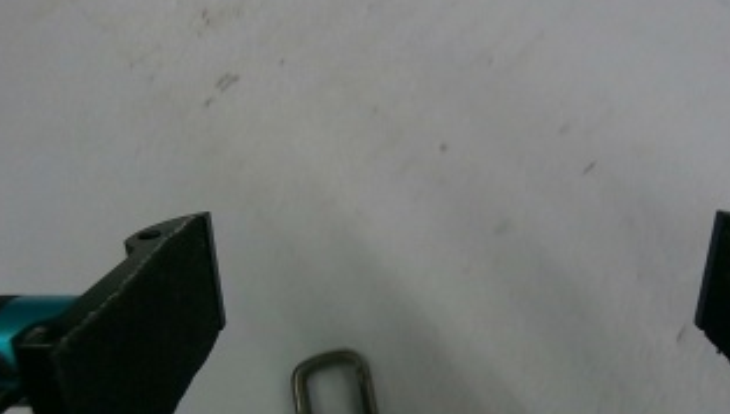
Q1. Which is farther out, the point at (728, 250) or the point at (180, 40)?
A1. point at (180, 40)

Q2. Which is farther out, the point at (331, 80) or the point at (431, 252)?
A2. point at (331, 80)

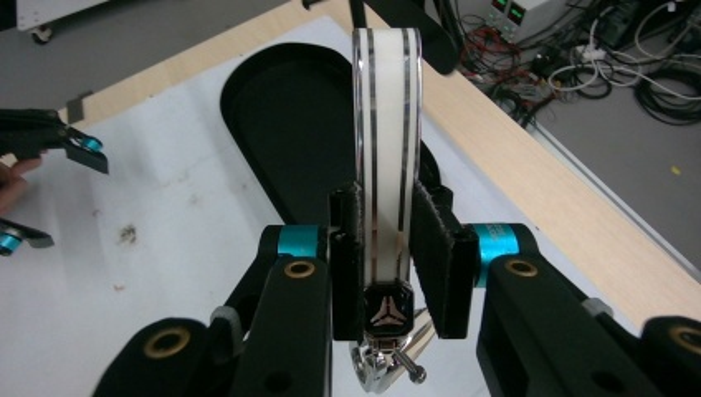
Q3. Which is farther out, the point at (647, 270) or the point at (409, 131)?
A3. point at (647, 270)

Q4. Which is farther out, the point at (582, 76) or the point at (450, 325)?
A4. point at (582, 76)

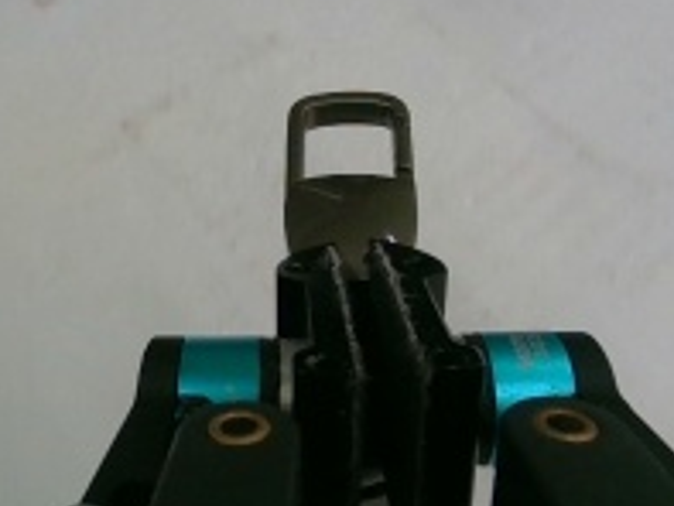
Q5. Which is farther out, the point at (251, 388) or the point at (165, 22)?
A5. point at (165, 22)

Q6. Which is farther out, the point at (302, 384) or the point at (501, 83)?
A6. point at (501, 83)

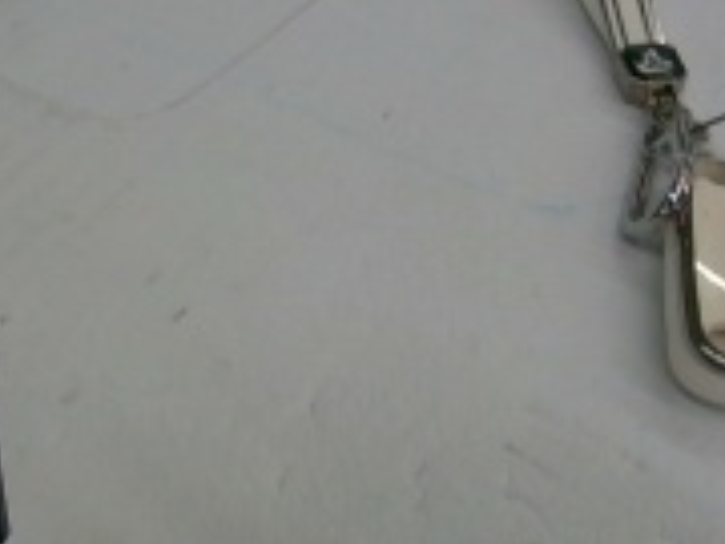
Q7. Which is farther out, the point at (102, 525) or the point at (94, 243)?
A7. point at (94, 243)

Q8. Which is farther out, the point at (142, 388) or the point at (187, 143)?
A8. point at (187, 143)

